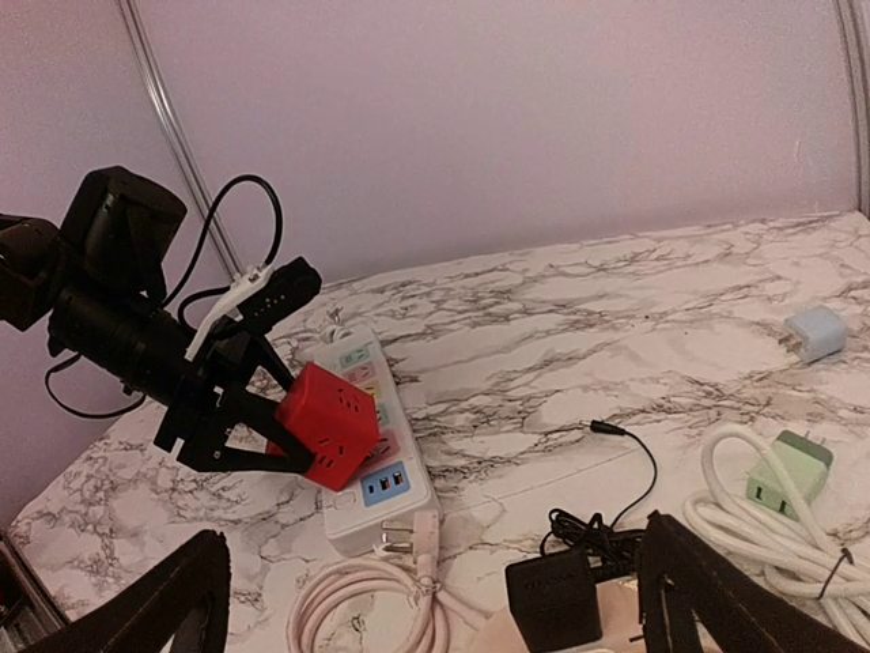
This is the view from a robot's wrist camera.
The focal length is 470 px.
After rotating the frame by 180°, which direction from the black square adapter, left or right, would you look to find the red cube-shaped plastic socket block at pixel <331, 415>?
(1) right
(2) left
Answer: (1) right
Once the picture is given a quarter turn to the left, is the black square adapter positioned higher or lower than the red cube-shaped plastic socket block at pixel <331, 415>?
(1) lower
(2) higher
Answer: (2) higher
